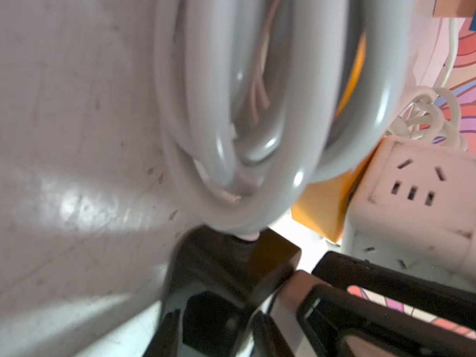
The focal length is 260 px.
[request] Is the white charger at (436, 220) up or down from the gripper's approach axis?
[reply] up
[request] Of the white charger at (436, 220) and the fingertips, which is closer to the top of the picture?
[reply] the white charger at (436, 220)
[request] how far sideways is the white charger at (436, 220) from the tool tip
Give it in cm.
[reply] 9.0 centimetres to the right
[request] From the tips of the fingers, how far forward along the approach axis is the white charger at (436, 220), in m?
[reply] 0.025 metres
